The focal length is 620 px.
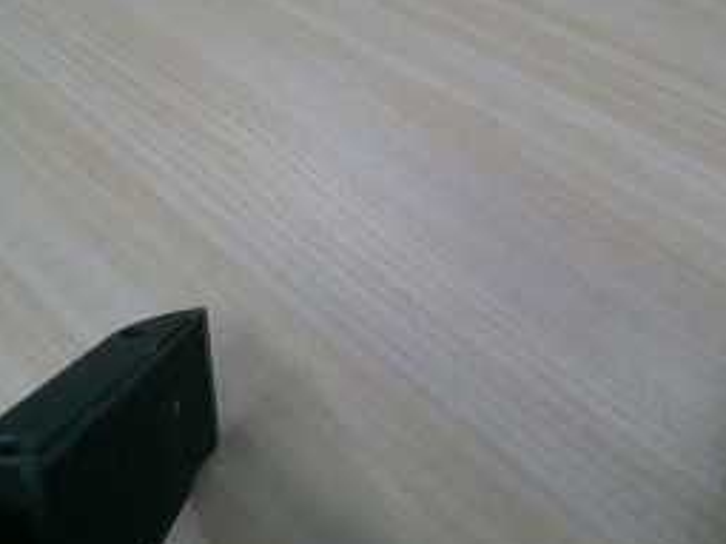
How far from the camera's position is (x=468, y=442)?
9.6cm

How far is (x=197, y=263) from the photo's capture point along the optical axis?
118 millimetres

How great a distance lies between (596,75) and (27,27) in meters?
0.13

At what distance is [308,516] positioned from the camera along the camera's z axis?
0.308ft

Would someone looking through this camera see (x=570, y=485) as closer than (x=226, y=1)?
Yes

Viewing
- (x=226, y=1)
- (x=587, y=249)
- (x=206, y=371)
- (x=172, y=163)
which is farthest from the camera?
(x=226, y=1)

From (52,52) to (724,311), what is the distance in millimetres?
151

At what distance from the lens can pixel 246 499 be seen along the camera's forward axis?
0.315 feet

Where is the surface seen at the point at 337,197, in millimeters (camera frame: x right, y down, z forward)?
(-4, -14, 121)

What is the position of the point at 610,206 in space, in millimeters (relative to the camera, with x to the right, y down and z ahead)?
(47, -13, 113)

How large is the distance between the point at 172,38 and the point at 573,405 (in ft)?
0.39

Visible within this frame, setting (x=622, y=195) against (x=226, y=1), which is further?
(x=226, y=1)

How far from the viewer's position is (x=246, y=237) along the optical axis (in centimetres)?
11.9

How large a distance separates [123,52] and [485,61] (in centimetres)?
8.1

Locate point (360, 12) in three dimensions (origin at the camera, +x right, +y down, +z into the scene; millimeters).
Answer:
(0, -60, 145)

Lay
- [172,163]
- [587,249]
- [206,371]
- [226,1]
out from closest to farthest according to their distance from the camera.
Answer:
1. [206,371]
2. [587,249]
3. [172,163]
4. [226,1]

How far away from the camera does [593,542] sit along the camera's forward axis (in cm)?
8.6

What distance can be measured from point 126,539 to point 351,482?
3.7cm

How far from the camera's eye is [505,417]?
0.318ft

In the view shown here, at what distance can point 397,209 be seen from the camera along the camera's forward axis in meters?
0.12

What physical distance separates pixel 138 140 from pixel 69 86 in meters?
0.02

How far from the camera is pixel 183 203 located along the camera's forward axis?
0.12m
